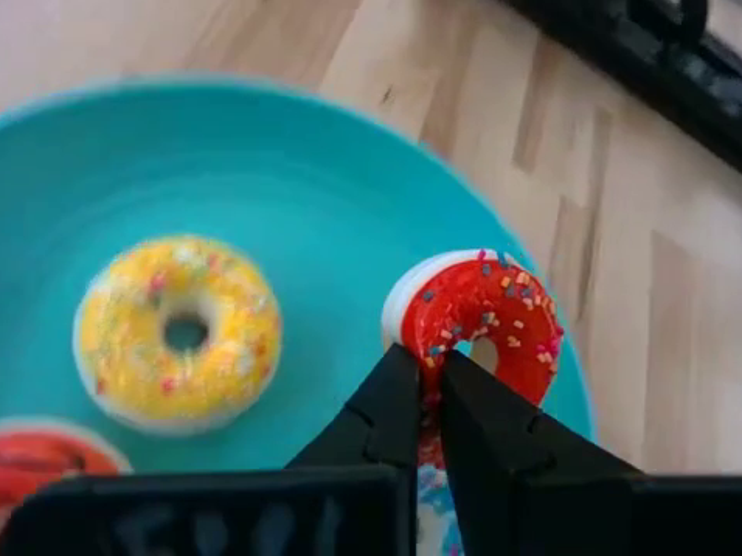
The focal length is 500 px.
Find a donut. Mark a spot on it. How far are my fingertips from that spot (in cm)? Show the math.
Where the fingertips would meet: pixel (434, 369), depth: about 11.0 cm
Donut: pixel (171, 390), depth: about 11.7 cm
Forward = object depth - fingertip depth = 11.7 - 11.0 = 0.7 cm
Right of the fingertips: about -6.1 cm
Down from the fingertips: about 0.6 cm
Distance = sqrt(forward^2 + right^2 + down^2) = sqrt(0.7^2 + (-6.1)^2 + 0.6^2) = 6.2 cm
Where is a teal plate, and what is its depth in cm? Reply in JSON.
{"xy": [230, 160], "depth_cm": 15.6}
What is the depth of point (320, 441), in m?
0.066
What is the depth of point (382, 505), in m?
0.035
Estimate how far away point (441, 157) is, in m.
0.205
